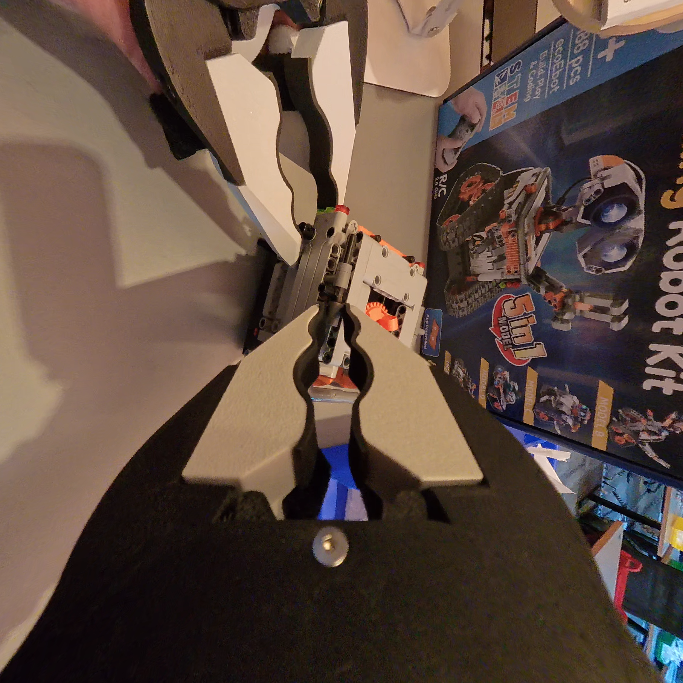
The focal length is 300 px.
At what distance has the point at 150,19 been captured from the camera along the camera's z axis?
0.277 ft

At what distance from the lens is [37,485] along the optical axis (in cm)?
18.6

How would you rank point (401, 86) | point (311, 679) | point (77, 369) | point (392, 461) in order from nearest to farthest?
point (311, 679), point (392, 461), point (77, 369), point (401, 86)

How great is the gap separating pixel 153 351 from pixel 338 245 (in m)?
0.153

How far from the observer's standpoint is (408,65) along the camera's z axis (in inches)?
11.61

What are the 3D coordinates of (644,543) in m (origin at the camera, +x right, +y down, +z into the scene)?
(3.111, 2.074, 3.246)

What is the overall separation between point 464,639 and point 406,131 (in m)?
0.374

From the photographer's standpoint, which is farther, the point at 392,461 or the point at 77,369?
the point at 77,369

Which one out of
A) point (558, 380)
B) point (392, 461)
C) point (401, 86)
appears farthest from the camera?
point (401, 86)

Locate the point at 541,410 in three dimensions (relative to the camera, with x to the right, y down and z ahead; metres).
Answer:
(0.160, 0.056, 0.250)

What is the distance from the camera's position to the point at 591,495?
3.569 metres

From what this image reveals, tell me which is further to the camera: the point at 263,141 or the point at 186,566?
the point at 263,141

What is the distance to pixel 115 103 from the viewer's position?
18.2 cm

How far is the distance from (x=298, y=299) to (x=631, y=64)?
0.860 feet

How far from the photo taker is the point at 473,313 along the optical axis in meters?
0.299

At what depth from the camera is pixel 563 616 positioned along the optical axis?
4.4cm

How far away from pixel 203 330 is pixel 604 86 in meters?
0.330

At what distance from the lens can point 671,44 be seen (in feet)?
0.597

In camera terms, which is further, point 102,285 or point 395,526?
point 102,285

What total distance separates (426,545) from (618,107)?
295mm

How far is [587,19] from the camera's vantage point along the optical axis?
158 mm

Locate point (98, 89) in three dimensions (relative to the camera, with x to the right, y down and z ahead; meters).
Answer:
(-0.147, -0.153, 0.177)

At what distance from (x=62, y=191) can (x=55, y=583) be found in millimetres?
251
